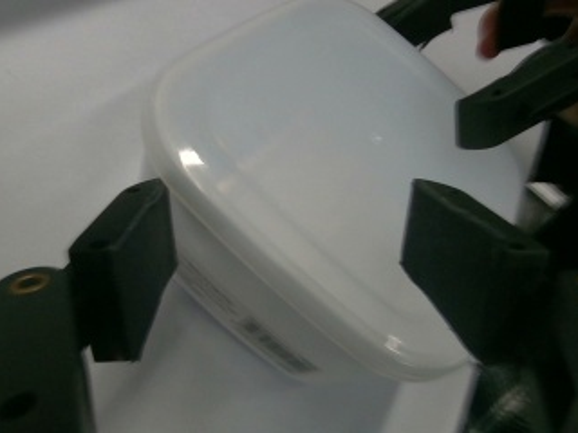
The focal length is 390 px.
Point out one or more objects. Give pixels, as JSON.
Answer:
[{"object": "box", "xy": [313, 181]}]

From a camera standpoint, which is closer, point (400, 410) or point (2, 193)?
point (2, 193)

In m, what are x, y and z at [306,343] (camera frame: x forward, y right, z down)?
(0.114, 0.005, 0.037)

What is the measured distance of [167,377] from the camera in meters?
0.127

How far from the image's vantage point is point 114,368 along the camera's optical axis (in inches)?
4.79

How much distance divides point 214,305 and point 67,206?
0.217ft

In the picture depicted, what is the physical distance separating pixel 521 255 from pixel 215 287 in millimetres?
80

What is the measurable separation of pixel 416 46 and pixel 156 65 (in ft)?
0.413

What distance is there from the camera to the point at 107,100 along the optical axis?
0.168 meters

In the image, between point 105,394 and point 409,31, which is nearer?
point 105,394

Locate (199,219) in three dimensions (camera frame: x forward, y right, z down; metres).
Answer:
(0.097, -0.022, 0.001)

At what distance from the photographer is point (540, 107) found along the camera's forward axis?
0.136 m

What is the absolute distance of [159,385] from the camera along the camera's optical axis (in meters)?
0.125

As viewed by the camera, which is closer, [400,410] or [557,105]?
[557,105]

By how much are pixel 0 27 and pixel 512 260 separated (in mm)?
208

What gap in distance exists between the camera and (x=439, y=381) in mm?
175

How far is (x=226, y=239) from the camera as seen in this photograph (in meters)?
0.095

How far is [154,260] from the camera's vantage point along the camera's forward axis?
87 millimetres
